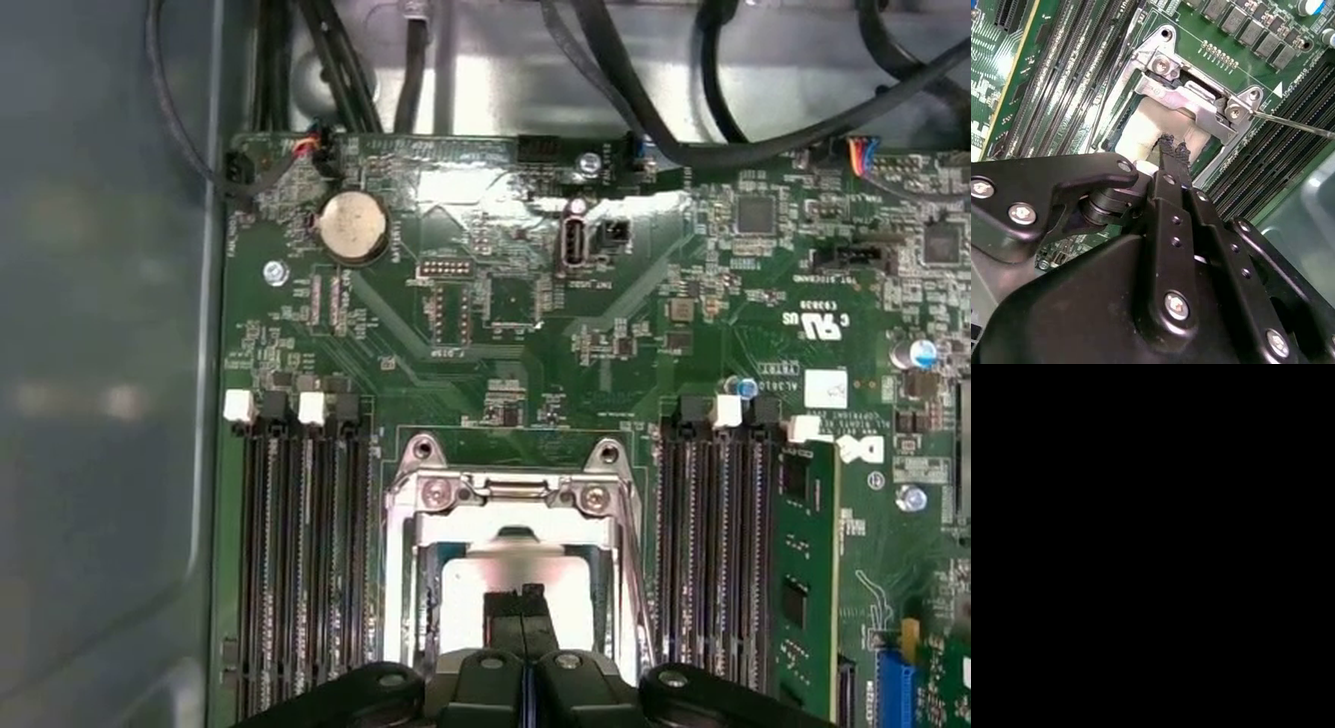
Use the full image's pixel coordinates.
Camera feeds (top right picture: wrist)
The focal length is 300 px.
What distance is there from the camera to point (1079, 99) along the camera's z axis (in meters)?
0.158

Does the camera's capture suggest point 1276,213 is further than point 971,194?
Yes

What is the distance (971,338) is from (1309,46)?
0.969 ft

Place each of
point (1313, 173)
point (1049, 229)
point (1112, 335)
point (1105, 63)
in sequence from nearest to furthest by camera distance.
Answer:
point (1112, 335) < point (1049, 229) < point (1105, 63) < point (1313, 173)

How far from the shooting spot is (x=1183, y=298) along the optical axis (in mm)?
65

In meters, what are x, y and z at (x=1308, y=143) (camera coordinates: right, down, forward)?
(0.088, -0.022, 0.174)

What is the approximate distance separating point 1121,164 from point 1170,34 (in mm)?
74

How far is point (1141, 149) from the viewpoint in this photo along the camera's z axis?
0.169 m

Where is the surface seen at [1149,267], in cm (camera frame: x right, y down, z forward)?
(-0.1, 2.0, 7.1)

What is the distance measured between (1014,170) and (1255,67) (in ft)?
0.420

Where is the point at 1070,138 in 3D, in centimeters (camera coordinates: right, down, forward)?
(-4.7, -2.5, 17.1)

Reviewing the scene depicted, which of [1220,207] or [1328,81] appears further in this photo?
[1220,207]

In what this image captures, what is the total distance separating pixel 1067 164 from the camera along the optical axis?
3.78 inches

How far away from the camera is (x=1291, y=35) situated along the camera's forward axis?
0.476 feet

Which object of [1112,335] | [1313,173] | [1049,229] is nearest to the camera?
[1112,335]

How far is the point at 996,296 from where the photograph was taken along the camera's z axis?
0.061 meters

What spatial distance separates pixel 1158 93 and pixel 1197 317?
112mm

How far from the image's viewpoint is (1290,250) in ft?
0.581

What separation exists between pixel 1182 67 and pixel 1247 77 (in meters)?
0.035

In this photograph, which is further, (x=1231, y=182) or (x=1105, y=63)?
(x=1231, y=182)

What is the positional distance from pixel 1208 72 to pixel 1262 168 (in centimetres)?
6.6

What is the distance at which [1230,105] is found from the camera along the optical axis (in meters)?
0.158

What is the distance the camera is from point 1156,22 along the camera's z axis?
5.57 inches
